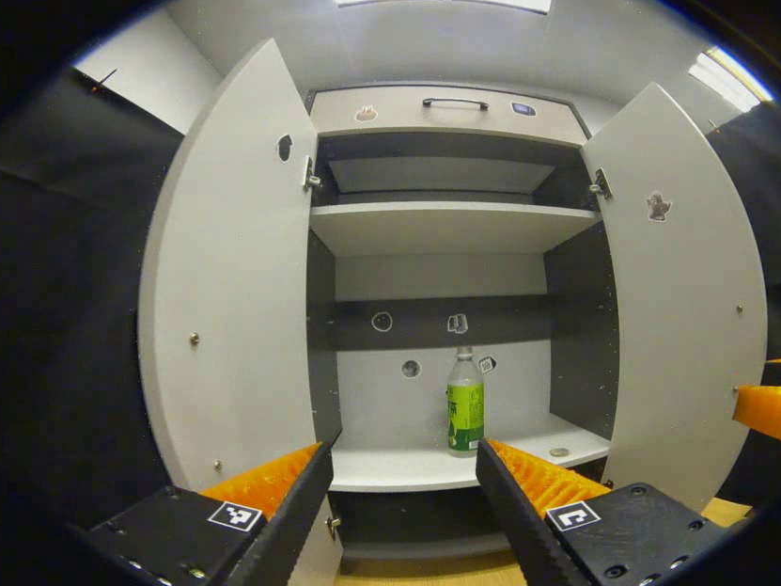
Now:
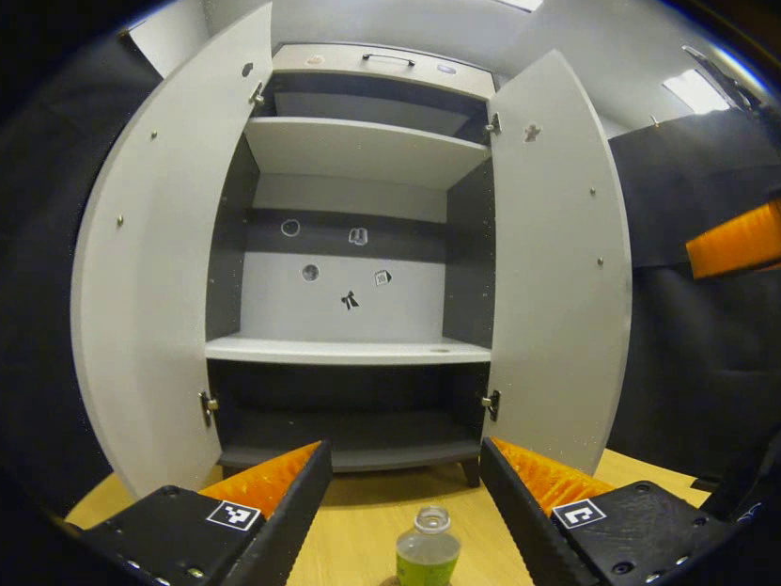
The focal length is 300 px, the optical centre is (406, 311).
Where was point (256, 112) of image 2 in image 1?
[316, 199]
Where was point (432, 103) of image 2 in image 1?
[515, 157]
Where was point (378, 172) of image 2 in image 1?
[468, 247]
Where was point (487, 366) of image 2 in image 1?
[603, 461]
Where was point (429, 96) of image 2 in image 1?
[512, 149]
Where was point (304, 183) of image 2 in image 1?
[386, 266]
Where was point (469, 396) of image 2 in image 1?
hidden
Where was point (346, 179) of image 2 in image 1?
[432, 255]
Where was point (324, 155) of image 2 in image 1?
[407, 238]
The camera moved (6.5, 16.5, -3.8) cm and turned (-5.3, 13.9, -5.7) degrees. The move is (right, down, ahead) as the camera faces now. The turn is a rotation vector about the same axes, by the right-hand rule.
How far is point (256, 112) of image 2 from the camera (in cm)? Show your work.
In image 1: (316, 199)
Lens distortion: too large to triangulate
Depth by eye ≈ 36.8 cm
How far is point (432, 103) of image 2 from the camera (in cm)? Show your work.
In image 1: (515, 157)
Lens distortion: too large to triangulate
Depth by eye ≈ 50.8 cm
